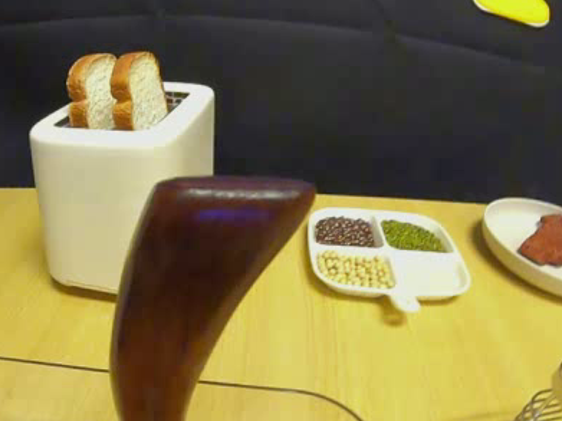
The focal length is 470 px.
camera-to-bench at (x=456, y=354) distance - 34.3 centimetres.
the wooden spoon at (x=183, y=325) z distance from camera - 8.2 centimetres.
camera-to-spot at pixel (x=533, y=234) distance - 50.3 centimetres.
